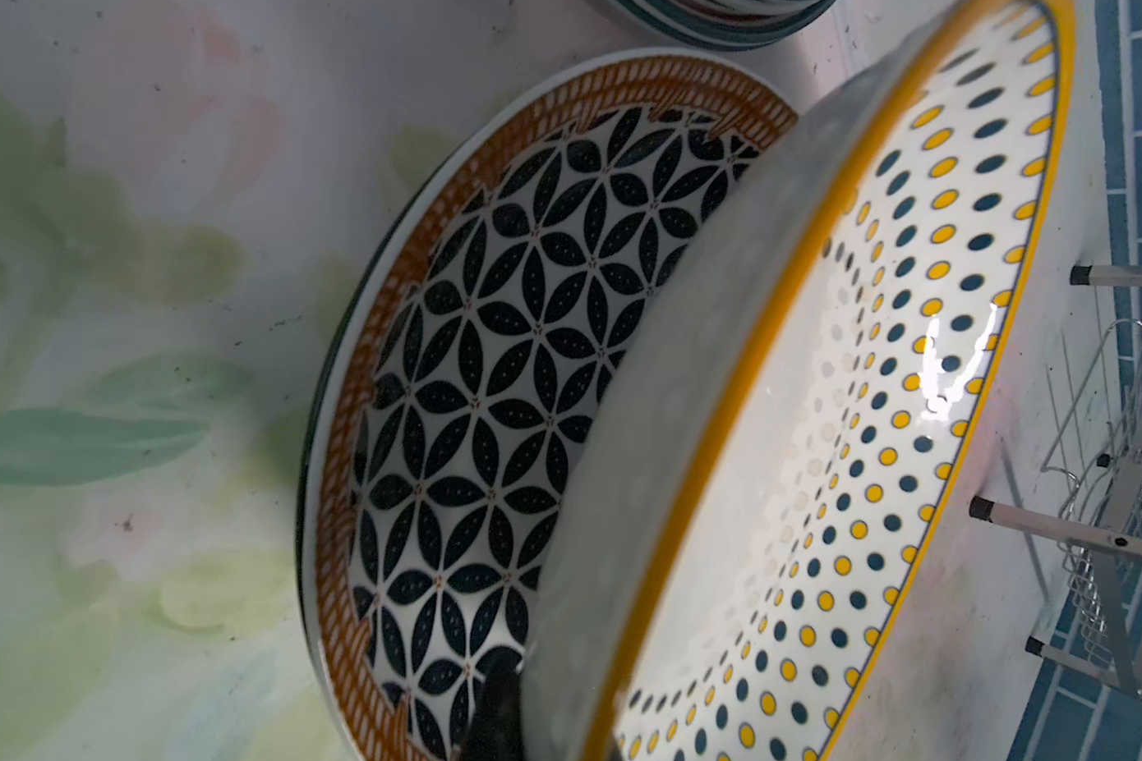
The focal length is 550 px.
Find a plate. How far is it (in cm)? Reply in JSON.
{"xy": [531, 252], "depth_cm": 14.5}
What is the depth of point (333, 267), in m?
0.140
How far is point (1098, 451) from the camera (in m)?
0.639
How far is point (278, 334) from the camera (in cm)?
13.5
